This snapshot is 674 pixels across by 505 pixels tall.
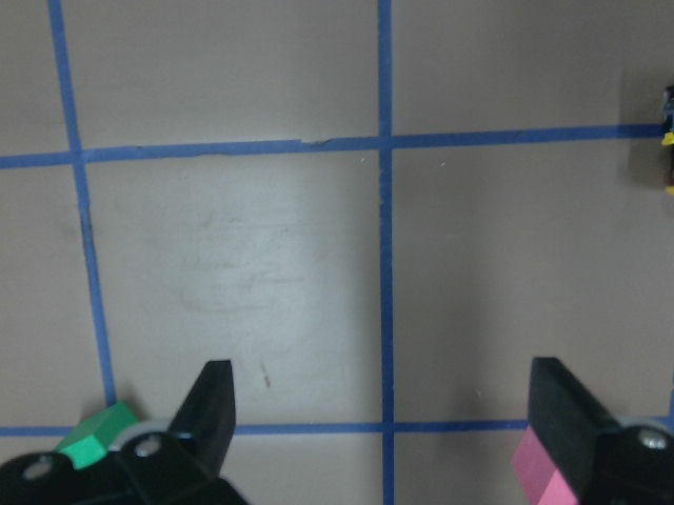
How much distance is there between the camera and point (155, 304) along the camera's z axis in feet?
1.34

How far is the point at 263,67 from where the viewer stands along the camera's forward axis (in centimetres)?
36.2

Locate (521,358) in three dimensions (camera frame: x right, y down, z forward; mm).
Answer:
(146, 89, 407)

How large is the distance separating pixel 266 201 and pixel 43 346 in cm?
23.3

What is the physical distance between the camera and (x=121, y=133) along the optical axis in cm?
37.7

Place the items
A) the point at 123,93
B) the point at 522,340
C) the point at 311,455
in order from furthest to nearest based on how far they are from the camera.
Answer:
the point at 311,455 → the point at 522,340 → the point at 123,93

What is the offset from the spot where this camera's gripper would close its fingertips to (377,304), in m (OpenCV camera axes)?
(0.015, 0.005, 0.242)

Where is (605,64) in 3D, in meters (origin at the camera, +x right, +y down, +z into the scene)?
(0.187, -0.134, 0.353)

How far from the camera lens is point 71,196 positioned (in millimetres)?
389

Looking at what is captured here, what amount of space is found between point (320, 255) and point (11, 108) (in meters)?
0.26

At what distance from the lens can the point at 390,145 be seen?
1.220ft

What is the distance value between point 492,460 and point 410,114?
0.993 feet

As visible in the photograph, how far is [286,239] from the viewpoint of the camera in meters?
0.39

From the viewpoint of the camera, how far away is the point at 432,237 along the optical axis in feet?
1.27

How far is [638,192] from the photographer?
1.225 feet

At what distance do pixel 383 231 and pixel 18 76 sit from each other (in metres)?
0.30

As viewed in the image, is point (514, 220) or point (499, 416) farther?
point (499, 416)

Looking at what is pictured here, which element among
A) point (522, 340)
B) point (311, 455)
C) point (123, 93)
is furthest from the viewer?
point (311, 455)

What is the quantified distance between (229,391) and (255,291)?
0.27 meters

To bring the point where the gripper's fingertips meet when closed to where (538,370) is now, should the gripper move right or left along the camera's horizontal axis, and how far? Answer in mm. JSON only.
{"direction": "right", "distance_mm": 42}

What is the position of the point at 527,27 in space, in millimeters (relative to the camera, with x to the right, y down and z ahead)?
(129, -159, 350)

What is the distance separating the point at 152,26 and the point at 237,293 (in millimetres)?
210

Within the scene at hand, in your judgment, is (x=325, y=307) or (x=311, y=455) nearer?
(x=325, y=307)

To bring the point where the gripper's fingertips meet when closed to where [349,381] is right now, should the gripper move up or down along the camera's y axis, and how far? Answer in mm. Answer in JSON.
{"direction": "down", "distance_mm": 72}

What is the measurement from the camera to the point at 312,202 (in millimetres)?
384

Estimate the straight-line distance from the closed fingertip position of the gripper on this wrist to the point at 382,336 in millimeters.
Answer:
251

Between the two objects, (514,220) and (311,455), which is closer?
(514,220)
